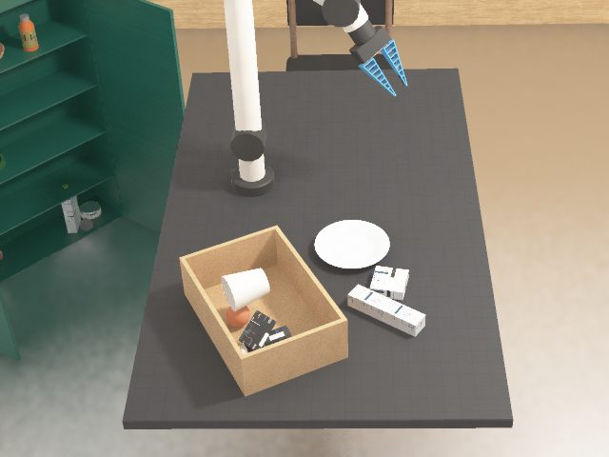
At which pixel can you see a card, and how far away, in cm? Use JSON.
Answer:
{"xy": [257, 330], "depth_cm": 249.9}

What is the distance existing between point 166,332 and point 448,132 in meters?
1.100

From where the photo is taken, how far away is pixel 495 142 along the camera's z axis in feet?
15.406

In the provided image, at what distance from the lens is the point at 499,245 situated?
13.686 ft

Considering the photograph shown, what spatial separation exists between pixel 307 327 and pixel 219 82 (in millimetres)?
1150

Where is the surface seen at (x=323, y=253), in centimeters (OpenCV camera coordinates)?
(4.7, 6.4, 277.3)

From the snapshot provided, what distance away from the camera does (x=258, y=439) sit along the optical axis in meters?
3.482

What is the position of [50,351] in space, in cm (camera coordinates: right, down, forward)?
(-89.1, 43.3, 381.9)

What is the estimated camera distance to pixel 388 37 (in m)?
2.741

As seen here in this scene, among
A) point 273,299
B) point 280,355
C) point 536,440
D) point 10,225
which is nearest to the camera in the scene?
point 280,355

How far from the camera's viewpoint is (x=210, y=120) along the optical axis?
129.59 inches

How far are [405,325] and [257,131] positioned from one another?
0.693 m

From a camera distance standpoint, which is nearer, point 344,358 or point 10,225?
point 344,358

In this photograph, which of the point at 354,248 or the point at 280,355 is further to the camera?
the point at 354,248

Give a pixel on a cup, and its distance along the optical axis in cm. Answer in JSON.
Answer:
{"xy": [245, 288], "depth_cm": 251.4}

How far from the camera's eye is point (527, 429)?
3472 millimetres

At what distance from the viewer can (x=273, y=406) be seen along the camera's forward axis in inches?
94.73

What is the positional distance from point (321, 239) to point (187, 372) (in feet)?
1.770

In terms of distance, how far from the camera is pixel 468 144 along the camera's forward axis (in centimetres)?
314.6
